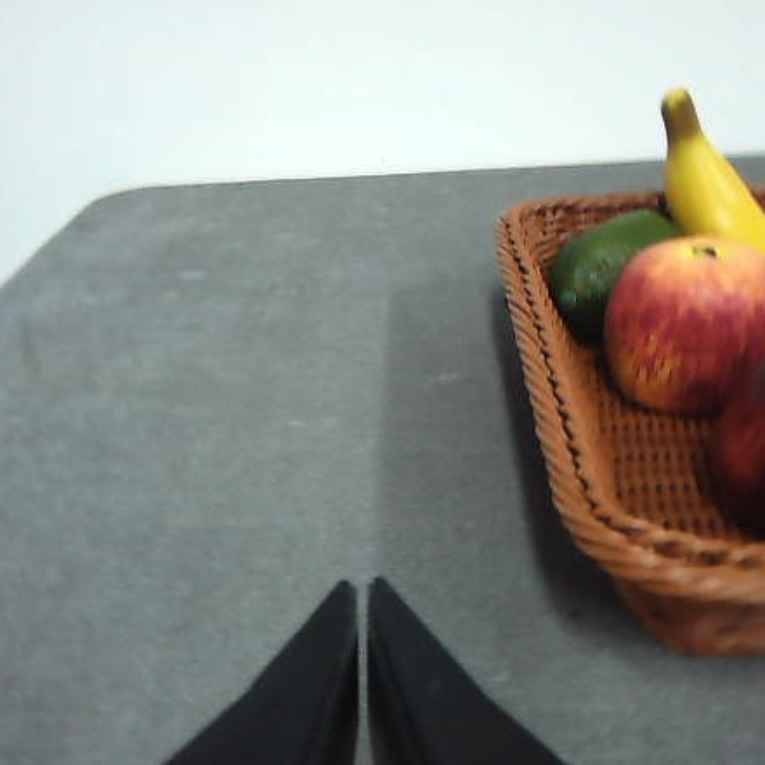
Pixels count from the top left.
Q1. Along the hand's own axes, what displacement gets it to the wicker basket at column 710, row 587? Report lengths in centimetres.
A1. right 8.6 centimetres, then down 4.0 centimetres, then forward 6.6 centimetres

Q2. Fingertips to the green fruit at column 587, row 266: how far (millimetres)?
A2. 290 millimetres

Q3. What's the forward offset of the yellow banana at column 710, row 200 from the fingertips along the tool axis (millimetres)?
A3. 288 millimetres

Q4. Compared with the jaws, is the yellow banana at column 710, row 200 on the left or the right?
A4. right

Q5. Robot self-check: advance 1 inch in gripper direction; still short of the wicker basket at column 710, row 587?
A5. yes

